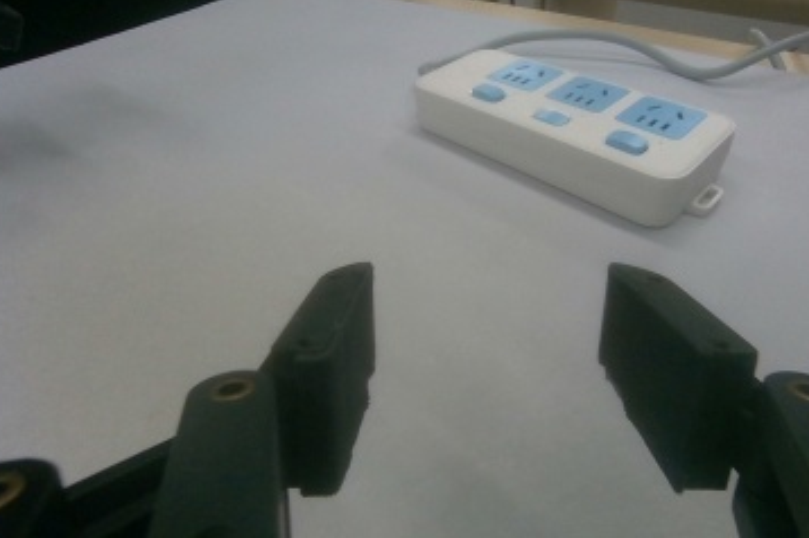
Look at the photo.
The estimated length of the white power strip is 16.6 centimetres.
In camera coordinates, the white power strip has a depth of 22.2 centimetres.
